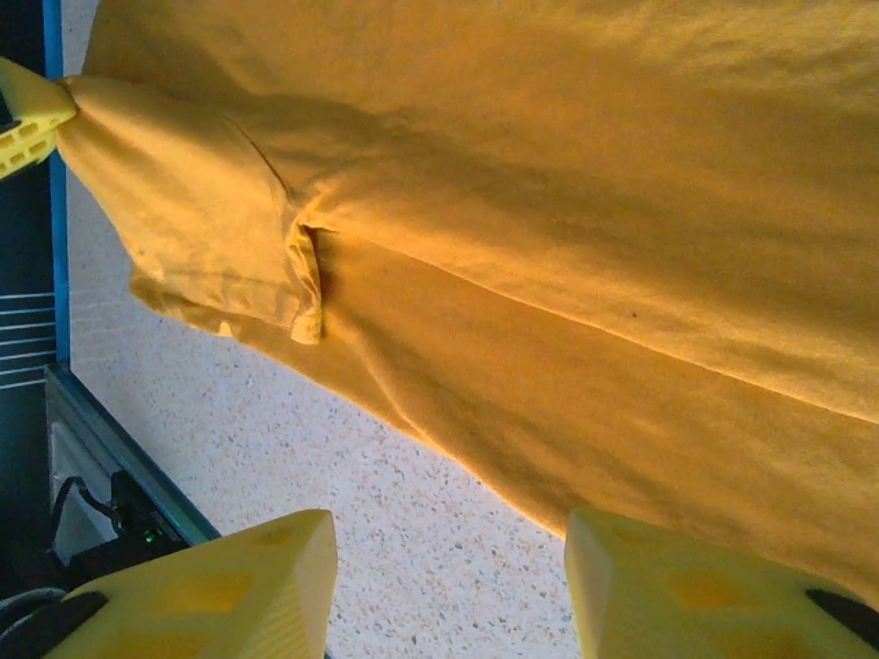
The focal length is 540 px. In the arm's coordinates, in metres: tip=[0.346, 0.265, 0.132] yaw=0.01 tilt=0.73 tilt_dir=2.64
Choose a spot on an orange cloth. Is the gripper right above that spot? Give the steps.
Orange cloth: pixel (566, 234)
Where the gripper would land: (657, 400)
Error right in the picture ≈ -0.032 m
Error up in the picture ≈ 0.057 m
Picture right, in the arm's axes = (cos(yaw), sin(yaw)) = (cos(0.01), sin(0.01)) = (1.000, 0.010)
Picture up, in the arm's axes = (-sin(yaw), cos(yaw)) = (-0.010, 1.000)
Move = error right × picture right + error up × picture up = -0.032 × (1.000, 0.010) + 0.057 × (-0.010, 1.000) = (-0.033, 0.057) m
New position = tip + move = (0.346, 0.265) + (-0.033, 0.057) = (0.313, 0.322) m
Length of the move = √((-0.033)² + 0.057²) = 0.066 m
Lined up (within 0.02 m)? 0.066 ≥ 0.02, so no
